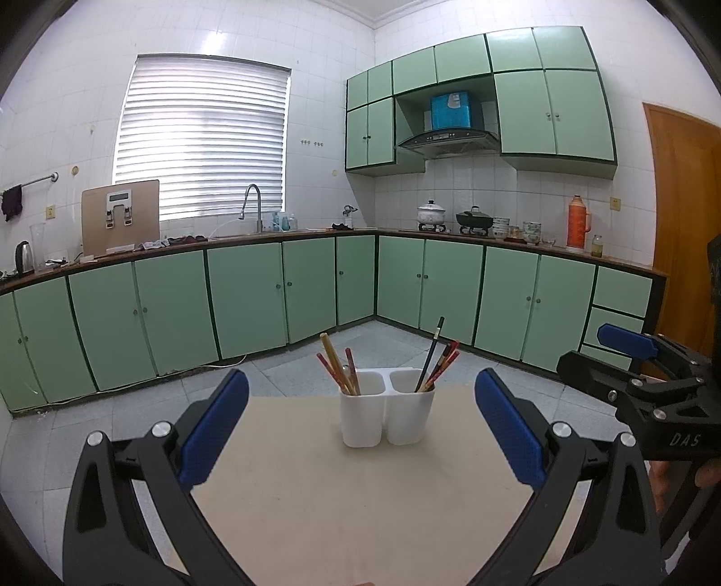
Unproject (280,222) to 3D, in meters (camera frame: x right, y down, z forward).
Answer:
(-0.679, -0.611, 2.194)

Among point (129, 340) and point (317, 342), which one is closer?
point (129, 340)

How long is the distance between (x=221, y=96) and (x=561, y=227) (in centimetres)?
278.0

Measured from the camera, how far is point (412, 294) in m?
2.103

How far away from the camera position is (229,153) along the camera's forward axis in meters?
1.762

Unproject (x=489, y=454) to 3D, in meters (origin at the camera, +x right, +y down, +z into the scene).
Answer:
(0.219, 0.272, 0.383)

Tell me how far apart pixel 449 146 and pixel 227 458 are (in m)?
2.281

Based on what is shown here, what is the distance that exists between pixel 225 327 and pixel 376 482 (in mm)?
1437

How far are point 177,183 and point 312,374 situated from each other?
163.1 centimetres

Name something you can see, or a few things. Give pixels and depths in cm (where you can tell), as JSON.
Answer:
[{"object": "wooden door", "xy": [685, 217]}, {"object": "white two-cup utensil holder", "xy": [386, 417], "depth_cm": 41.0}, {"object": "orange flask", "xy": [578, 223], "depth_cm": 121.3}, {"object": "sink tap", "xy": [259, 215], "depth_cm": 195.1}, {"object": "beige table", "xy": [361, 496], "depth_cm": 32.3}]

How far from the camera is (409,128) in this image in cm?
213.3

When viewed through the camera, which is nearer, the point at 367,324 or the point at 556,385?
the point at 556,385

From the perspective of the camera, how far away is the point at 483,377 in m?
0.109

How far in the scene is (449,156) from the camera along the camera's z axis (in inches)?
85.33

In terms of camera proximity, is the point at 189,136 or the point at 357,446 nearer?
the point at 357,446

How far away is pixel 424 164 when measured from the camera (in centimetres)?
234.4

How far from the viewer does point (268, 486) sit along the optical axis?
12.87 inches

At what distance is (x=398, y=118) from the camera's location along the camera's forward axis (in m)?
2.018
